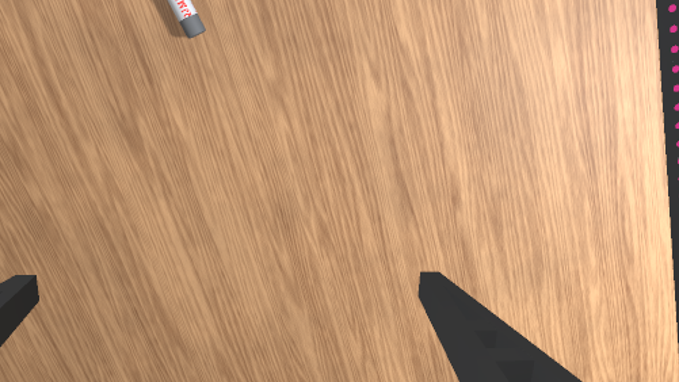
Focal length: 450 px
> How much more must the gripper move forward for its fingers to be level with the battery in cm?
23.7
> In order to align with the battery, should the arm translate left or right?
left
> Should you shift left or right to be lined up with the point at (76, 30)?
left
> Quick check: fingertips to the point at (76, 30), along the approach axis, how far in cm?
25.6
